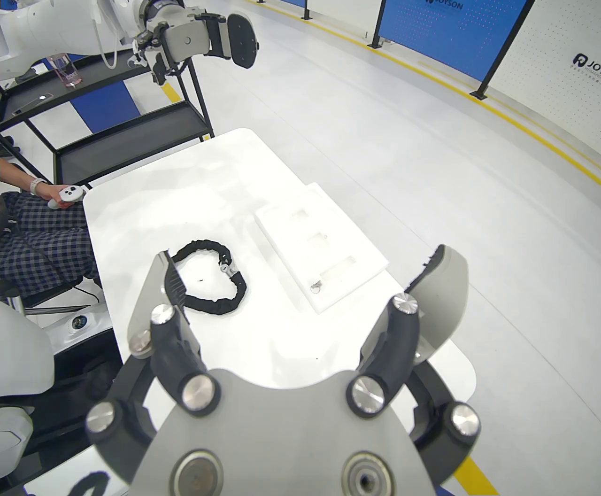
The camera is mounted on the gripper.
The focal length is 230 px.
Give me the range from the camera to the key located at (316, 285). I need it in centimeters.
roughly 49.0 centimeters
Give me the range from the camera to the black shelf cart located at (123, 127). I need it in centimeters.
roughly 121.4 centimeters
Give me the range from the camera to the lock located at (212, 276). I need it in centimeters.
roughly 53.9 centimeters
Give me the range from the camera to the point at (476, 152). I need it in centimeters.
roughly 169.7 centimeters
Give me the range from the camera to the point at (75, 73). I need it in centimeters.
roughly 84.3 centimeters
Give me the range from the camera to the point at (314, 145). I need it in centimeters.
roughly 172.2 centimeters
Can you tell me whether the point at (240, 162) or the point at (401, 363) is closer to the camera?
the point at (401, 363)
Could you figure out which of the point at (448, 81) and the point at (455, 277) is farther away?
the point at (448, 81)
